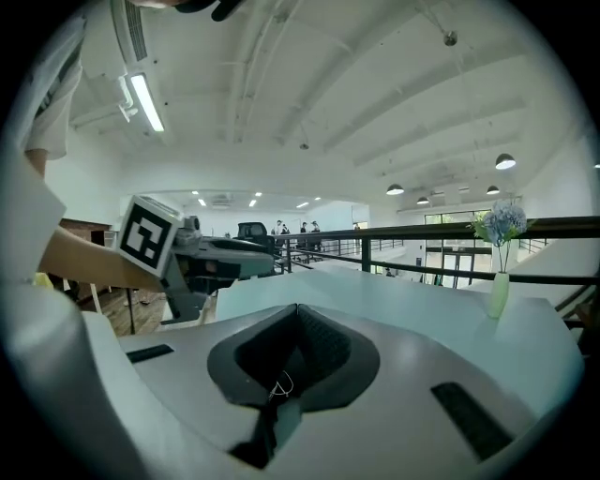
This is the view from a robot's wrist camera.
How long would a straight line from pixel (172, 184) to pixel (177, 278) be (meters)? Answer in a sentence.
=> My estimate is 3.73 m.
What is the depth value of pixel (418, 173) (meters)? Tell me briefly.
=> Depth: 4.00 m.
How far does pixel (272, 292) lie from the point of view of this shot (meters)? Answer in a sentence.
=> Pixel (272, 292) sits about 0.60 m away.
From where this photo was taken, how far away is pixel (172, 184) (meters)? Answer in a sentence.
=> It's about 2.38 m away.
